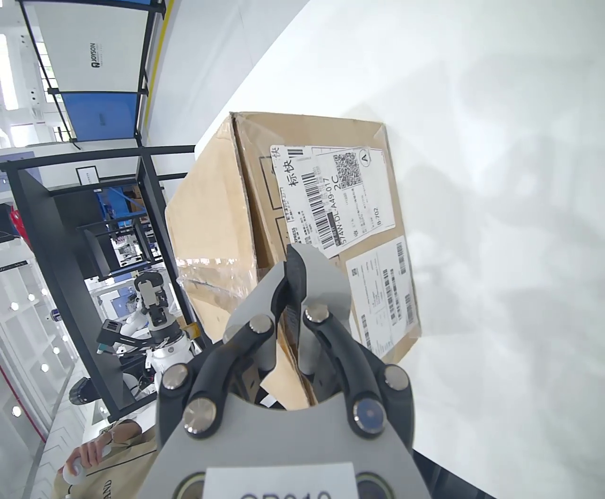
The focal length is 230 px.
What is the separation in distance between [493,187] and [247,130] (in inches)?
7.38

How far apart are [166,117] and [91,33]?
1.067m

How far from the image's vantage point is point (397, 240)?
230 millimetres

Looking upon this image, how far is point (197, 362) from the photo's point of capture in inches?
2.97

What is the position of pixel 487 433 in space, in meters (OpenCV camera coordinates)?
(0.209, 0.205, 0.235)

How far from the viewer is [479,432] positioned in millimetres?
243

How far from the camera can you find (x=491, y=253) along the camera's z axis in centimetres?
18.6

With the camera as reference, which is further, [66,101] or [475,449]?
[66,101]

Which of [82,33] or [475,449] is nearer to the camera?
[475,449]

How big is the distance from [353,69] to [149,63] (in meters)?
3.631

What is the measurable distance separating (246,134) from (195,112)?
2542mm

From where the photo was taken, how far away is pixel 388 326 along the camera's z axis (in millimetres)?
221

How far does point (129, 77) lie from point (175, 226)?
11.953 ft

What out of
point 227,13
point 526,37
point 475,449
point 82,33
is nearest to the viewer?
point 526,37

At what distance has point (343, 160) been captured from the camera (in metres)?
0.181

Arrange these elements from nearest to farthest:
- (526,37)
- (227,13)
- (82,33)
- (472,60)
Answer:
1. (526,37)
2. (472,60)
3. (227,13)
4. (82,33)

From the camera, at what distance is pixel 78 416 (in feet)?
12.525

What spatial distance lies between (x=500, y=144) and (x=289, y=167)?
15.7 cm

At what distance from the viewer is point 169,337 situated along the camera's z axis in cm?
46.0

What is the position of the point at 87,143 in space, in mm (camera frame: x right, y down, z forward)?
(-3415, -1686, 3436)

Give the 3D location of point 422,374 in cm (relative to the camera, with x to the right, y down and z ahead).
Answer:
(15.5, 15.9, 28.1)

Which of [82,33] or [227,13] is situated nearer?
[227,13]

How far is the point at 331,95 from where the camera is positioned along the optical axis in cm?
25.2
